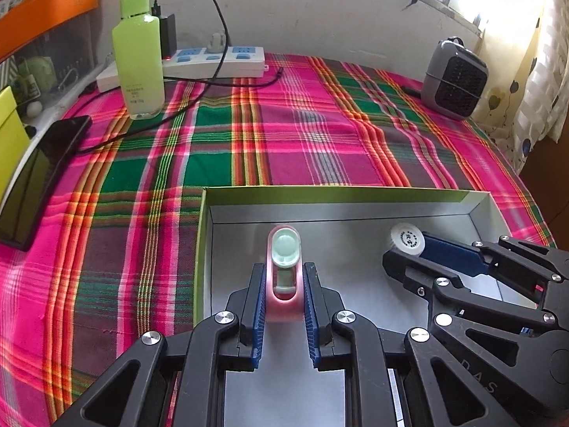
Pick the item nearer the photo's left edge: the pink clip or the green bottle at <136, 33>?
(1) the green bottle
(2) the pink clip
1
If the green bottle at <136, 33> and the pink clip swapped places, on which side of the green bottle at <136, 33> would the pink clip then be in the image, right or left?
(1) right
(2) left
2
A curtain is lowered over the photo from its top edge. Which of the power strip or the white round cap at <286, 240> gets covered first?
(1) the white round cap
(2) the power strip
2
If the photo were flipped upside down, which of the pink clip or the power strip would end up nearer the bottom edge?
(1) the pink clip
(2) the power strip
2
